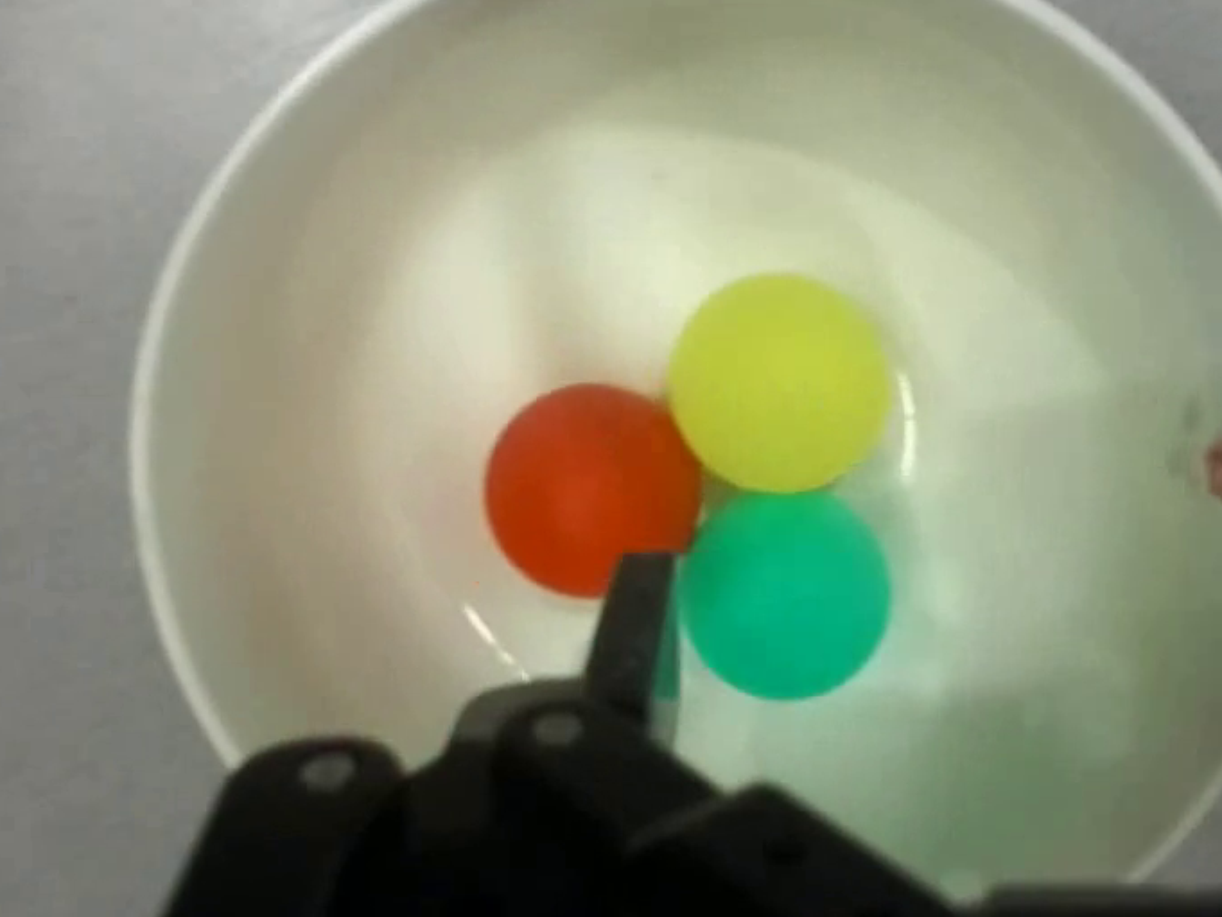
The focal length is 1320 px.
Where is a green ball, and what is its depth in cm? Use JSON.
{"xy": [786, 596], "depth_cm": 23.7}
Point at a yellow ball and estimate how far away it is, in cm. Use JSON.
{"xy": [781, 383], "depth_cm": 22.7}
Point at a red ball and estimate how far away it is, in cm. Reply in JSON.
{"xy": [591, 490], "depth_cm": 22.8}
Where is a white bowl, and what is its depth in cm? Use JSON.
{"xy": [1052, 476], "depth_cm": 25.1}
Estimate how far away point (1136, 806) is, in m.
0.219
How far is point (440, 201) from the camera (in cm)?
23.4
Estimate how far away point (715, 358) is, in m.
0.229
